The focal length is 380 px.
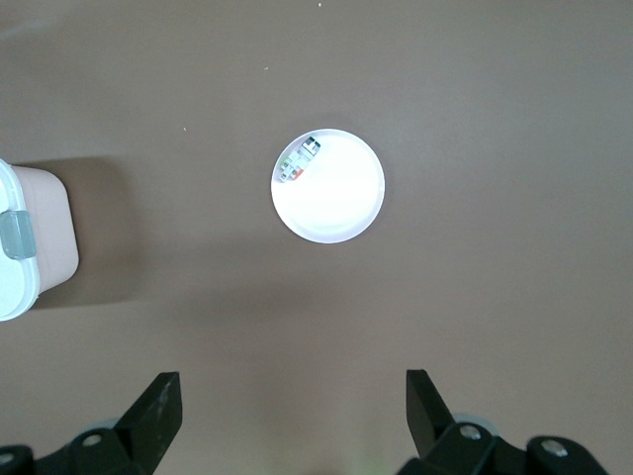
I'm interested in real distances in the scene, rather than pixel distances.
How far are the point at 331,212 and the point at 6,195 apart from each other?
458 millimetres

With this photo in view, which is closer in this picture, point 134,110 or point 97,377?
point 134,110

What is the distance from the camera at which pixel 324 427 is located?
703mm

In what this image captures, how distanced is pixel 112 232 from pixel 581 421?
89.9 centimetres

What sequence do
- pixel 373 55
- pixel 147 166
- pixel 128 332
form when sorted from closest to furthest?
pixel 373 55 → pixel 147 166 → pixel 128 332

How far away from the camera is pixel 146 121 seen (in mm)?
636

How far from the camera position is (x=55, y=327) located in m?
0.696

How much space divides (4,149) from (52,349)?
36.5 cm

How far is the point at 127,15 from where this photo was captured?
61.3cm

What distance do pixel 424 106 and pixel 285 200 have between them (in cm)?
27.2

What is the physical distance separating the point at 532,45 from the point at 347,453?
76.8 centimetres

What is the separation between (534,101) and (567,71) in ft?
0.214

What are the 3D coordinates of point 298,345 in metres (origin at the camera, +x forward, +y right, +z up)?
(0.682, -0.037, -0.190)

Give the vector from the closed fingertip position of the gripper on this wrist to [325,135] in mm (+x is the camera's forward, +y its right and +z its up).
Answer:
(451, 22, 227)

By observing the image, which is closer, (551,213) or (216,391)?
(551,213)

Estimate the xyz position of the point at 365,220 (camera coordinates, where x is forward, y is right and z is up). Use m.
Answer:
(0.635, 0.077, 0.031)

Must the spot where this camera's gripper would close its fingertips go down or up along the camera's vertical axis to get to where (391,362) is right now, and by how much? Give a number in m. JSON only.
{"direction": "down", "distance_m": 0.160}

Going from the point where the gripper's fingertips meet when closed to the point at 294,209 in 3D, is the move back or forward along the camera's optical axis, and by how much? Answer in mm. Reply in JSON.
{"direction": "forward", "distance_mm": 477}

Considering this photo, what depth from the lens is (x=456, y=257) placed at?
0.648m

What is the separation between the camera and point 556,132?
24.12 inches

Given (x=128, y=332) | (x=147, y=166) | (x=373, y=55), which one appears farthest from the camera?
(x=128, y=332)

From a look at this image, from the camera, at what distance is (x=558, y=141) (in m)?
0.614

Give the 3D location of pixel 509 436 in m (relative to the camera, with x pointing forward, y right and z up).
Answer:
(0.692, 0.348, -0.361)

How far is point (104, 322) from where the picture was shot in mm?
690

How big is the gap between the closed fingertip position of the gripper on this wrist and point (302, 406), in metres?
0.589

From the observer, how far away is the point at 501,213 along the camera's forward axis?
2.082ft

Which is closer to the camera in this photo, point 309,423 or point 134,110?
point 134,110
